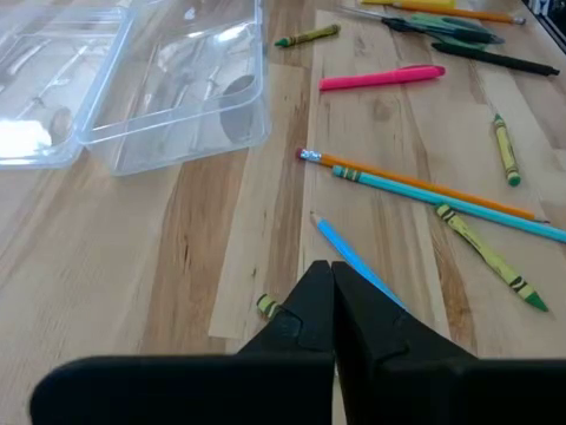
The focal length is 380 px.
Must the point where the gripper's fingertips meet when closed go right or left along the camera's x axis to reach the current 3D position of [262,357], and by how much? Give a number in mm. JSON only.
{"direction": "left", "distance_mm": 17}

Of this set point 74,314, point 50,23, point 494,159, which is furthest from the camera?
point 50,23

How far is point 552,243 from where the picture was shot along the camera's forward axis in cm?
25.8

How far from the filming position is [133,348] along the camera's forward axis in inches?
7.64

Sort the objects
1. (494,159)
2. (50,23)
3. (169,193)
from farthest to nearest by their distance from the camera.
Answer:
(50,23) → (494,159) → (169,193)

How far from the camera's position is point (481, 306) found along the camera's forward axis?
22.2cm

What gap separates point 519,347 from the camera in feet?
0.68

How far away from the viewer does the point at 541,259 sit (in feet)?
0.82

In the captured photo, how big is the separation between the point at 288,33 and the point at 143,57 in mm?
158

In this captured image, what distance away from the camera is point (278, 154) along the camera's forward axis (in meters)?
0.29

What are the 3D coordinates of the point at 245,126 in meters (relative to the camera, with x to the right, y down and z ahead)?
(-0.030, -0.069, 0.312)

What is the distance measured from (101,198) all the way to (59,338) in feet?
0.31

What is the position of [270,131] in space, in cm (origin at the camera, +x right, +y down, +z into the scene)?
(-1.0, -6.6, 31.2)

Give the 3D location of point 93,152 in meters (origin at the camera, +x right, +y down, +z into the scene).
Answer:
(-0.136, -0.043, 0.280)

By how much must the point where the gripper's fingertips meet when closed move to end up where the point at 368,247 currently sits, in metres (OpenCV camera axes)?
(0.040, 0.003, 0.136)

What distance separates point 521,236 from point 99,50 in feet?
1.30

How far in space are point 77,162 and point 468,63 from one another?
0.41 m

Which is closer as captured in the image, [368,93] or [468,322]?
[468,322]

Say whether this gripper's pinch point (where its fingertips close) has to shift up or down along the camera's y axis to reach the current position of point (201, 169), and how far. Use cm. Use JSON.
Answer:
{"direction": "up", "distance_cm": 5.1}

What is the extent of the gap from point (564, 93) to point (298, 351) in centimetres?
47.4

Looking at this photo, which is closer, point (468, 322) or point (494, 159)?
point (468, 322)

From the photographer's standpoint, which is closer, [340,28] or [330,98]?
[330,98]

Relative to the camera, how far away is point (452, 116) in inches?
13.70

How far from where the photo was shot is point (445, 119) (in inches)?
13.55

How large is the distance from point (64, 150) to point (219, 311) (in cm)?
17.1

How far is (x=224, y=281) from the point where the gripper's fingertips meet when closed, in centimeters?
12.5

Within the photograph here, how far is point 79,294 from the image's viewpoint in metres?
0.21
